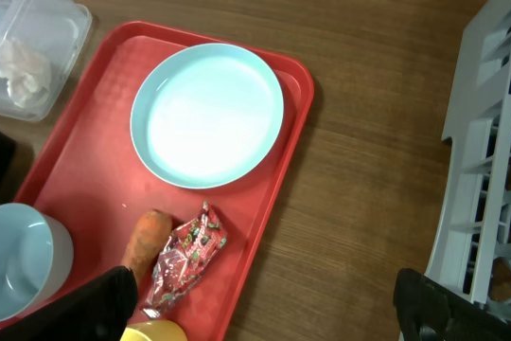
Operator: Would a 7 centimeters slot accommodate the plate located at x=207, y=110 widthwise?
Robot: Nope
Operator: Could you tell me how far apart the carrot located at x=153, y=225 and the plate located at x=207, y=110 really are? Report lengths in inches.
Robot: About 6.0 inches
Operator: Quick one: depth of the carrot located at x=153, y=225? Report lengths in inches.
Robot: About 12.3 inches
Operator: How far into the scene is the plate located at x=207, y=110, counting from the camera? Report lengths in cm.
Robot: About 37.9 centimeters
